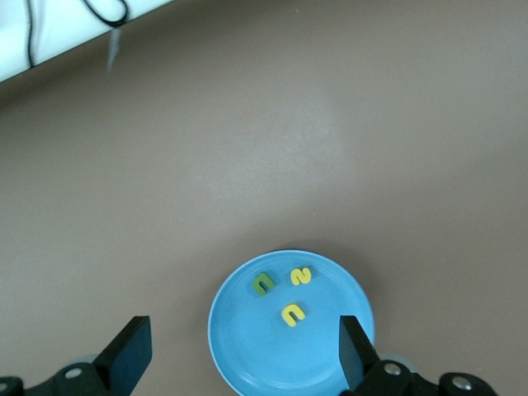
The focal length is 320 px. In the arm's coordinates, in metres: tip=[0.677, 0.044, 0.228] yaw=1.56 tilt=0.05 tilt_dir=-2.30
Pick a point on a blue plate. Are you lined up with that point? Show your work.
Blue plate: at (247, 346)
Spot straight below the gripper: (266, 241)
Error right in the image ≈ -0.025 m
Error up in the image ≈ -0.132 m
Image right, in the arm's axes = (cos(yaw), sin(yaw)) = (cos(1.56), sin(1.56)) = (0.011, 1.000)
Image up, in the arm's axes = (-sin(yaw), cos(yaw)) = (-1.000, 0.011)
Move = error right × image right + error up × image up = -0.025 × (0.011, 1.000) + (-0.132) × (-1.000, 0.011) = (0.132, -0.026) m
New position = tip + move = (0.677, 0.044) + (0.132, -0.026) = (0.809, 0.018) m
Distance to move = √(0.132² + (-0.026)²) = 0.135 m
Lined up (within 0.02 m)? 0.135 ≥ 0.02, so no
